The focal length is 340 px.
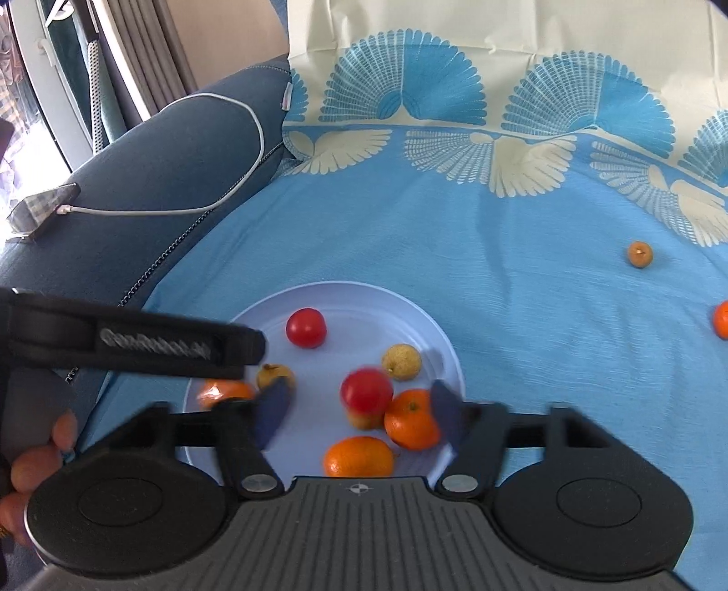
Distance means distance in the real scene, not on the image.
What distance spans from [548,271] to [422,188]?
0.18m

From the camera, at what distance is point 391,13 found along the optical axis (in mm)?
364

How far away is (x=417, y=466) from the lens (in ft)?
0.60

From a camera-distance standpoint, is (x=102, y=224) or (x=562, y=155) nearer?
(x=102, y=224)

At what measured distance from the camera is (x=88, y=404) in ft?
0.81

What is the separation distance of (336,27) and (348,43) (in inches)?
1.41

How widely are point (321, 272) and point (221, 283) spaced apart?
11.0 centimetres

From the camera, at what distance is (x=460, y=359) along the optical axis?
0.24 metres

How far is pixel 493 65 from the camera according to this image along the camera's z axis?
367 millimetres

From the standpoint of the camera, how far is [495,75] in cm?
37.4

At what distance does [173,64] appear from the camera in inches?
25.95

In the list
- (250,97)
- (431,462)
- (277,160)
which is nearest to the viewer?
(431,462)

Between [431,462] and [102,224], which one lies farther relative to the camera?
[102,224]

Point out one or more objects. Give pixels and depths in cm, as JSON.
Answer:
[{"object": "blue cloth", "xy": [523, 282], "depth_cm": 27.3}, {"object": "plate", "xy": [410, 314], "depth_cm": 24.8}]

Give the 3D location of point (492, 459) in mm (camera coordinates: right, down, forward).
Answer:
(29, 33, 65)

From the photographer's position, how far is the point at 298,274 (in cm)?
32.2

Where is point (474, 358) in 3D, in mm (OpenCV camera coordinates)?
(83, 39, 237)

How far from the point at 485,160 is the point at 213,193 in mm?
346
